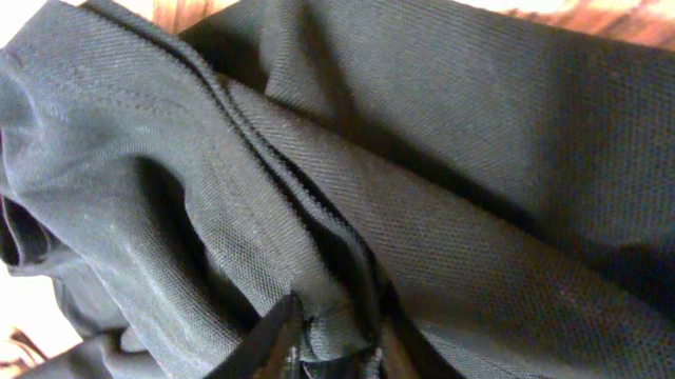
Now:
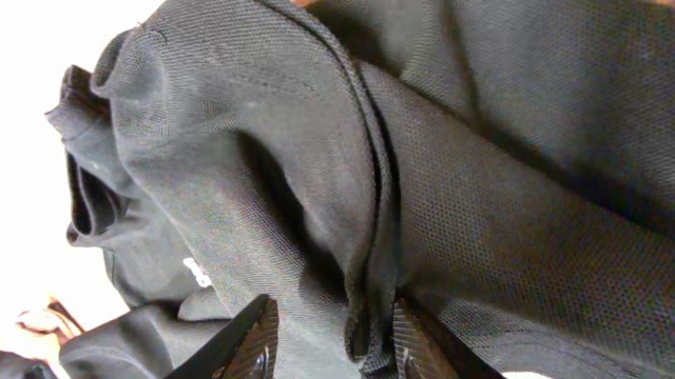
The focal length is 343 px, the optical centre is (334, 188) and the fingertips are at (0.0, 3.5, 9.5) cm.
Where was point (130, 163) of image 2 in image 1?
[23, 194]
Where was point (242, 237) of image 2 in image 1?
[140, 270]
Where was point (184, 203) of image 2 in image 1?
[80, 235]
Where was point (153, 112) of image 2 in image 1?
[33, 140]
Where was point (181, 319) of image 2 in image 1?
[124, 351]
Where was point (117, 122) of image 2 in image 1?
[7, 151]
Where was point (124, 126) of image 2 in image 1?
[13, 155]
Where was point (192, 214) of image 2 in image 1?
[89, 246]
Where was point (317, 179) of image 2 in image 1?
[208, 205]
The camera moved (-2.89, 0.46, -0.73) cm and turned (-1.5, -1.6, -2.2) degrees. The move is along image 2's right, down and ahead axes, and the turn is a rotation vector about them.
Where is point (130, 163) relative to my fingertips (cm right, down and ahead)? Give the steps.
Match in image 1: (23, 194)
Lens distortion: small
Without the rotation = (23, 194) rotated by (1.5, 1.6, 2.2) degrees = (40, 174)
Parallax in x = 40 - 130 = -90 px
Pixels from centre = 40 - 334 = -294 px
Depth = (focal length * move right - pixels from centre * move ahead) / parallax = (343 * (-2.89) - (-294) * (-0.73)) / (-90) = (-991.27 - 214.62) / (-90) = -1205.89 / (-90) = 13.4 cm
Right of the camera = (x - centre x) * depth / focal length = (130 - 334) * 13.4 / 343 = -8.0 cm
Down from the camera = (y - centre y) * depth / focal length = (163 - 188) * 13.4 / 343 = -1.0 cm
From the fingertips = (right, down, depth) - fingertips = (-8.0, -1.0, 13.4) - (0.0, 3.5, 9.5) = (-8.0, -4.5, 3.9) cm
Would the fingertips close on that exact spot? no
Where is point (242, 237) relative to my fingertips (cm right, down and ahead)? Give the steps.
Match in image 1: (140, 270)
Lens distortion: small
Without the rotation = (140, 270) rotated by (1.5, 1.6, 2.2) degrees = (151, 252)
Parallax in x = 151 - 242 = -91 px
Pixels from centre = 151 - 334 = -183 px
Depth = (focal length * move right - pixels from centre * move ahead) / parallax = (343 * (-2.89) - (-183) * (-0.73)) / (-91) = (-991.27 - 133.59) / (-91) = -1124.86 / (-91) = 12.4 cm
Right of the camera = (x - centre x) * depth / focal length = (242 - 334) * 12.4 / 343 = -3.3 cm
Down from the camera = (y - centre y) * depth / focal length = (237 - 188) * 12.4 / 343 = 1.8 cm
From the fingertips = (right, down, depth) - fingertips = (-3.3, 1.8, 12.4) - (0.0, 3.5, 9.5) = (-3.3, -1.7, 2.9) cm
Would the fingertips close on that exact spot? no
